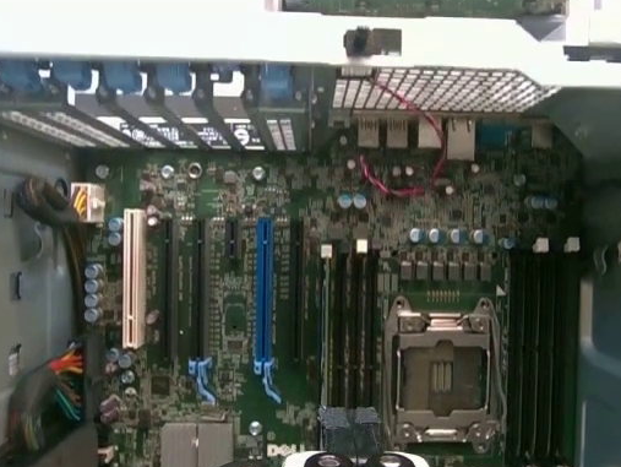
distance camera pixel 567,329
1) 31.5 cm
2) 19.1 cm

1) 31.5 cm

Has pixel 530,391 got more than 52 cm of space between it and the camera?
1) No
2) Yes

1) No

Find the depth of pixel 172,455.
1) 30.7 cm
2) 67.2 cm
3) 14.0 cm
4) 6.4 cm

1) 30.7 cm

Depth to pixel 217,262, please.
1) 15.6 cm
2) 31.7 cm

2) 31.7 cm

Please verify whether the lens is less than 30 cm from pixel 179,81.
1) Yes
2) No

1) Yes

